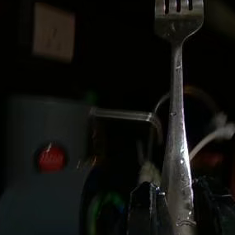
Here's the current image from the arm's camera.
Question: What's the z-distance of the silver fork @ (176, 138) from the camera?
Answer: 4.7 inches

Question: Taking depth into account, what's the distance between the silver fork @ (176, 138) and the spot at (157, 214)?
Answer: 1.3 inches

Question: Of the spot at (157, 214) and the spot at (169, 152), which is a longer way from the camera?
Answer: the spot at (169, 152)

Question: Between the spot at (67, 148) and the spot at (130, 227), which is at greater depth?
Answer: the spot at (67, 148)

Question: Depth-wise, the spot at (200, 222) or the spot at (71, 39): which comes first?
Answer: the spot at (200, 222)

